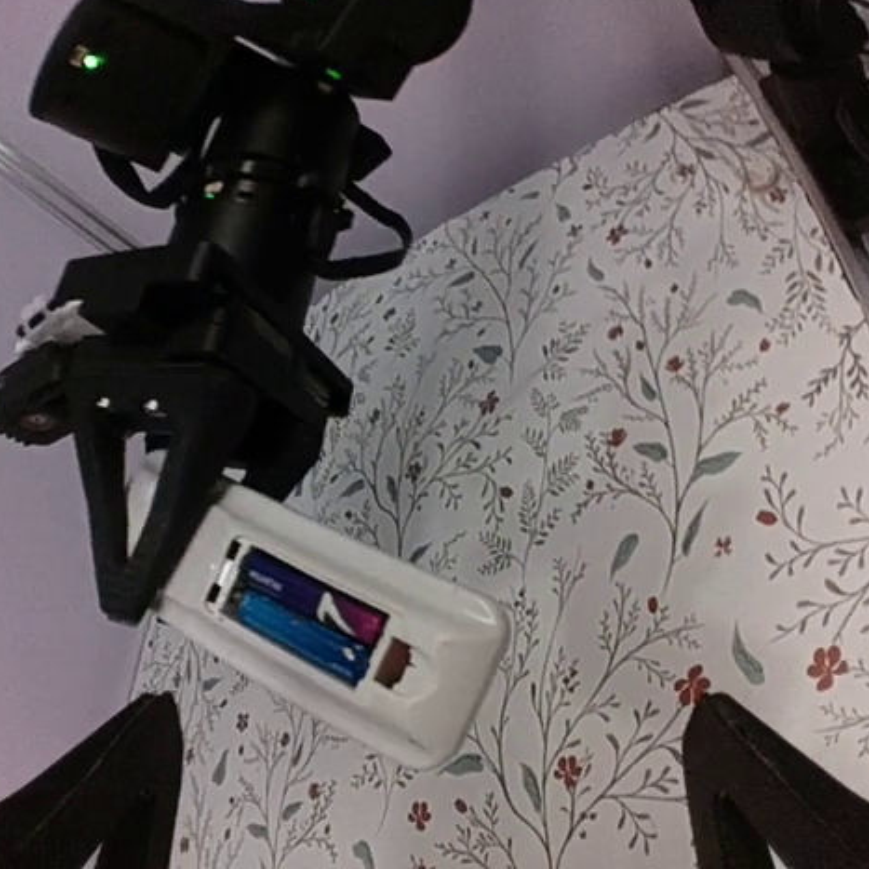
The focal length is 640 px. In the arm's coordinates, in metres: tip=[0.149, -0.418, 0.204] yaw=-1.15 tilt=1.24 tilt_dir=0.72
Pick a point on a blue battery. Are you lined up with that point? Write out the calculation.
Blue battery: pixel (311, 641)
Going straight down, the gripper lands at: (755, 779)
Gap right in the image ≈ -0.058 m
Gap up in the image ≈ 0.035 m
Image right, in the arm's axes = (cos(yaw), sin(yaw)) = (cos(-1.15), sin(-1.15)) = (0.408, -0.913)
Image up, in the arm's axes = (-sin(yaw), cos(yaw)) = (0.913, 0.408)
Move = gap right · image right + gap up · image up = -0.058 · (0.408, -0.913) + 0.035 · (0.913, 0.408) = (0.008, 0.067) m
Target = tip + move = (0.149, -0.418) + (0.008, 0.067) = (0.157, -0.351) m
Distance to move = √(0.008² + 0.067²) = 0.067 m
Lined up (within 0.02 m)? 0.067 ≥ 0.02, so no
